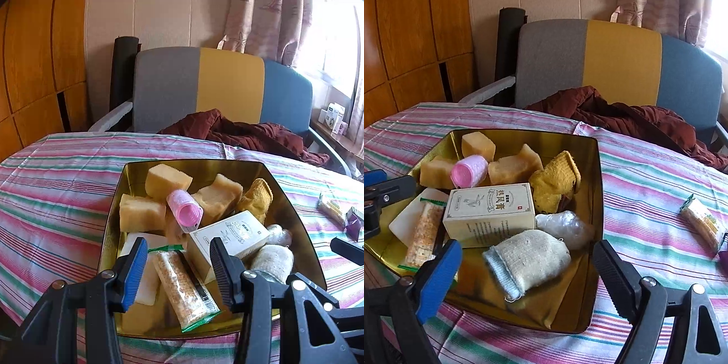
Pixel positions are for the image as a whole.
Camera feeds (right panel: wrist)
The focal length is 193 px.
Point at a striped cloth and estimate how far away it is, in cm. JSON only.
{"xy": [653, 169], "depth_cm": 32.0}
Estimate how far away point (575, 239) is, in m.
0.195
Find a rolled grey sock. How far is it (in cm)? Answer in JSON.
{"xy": [528, 258], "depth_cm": 16.3}
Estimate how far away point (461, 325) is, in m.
0.155
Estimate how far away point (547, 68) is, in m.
0.862
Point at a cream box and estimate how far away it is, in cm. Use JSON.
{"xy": [489, 213], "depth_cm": 19.2}
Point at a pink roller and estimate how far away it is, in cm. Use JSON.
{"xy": [469, 170], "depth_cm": 23.9}
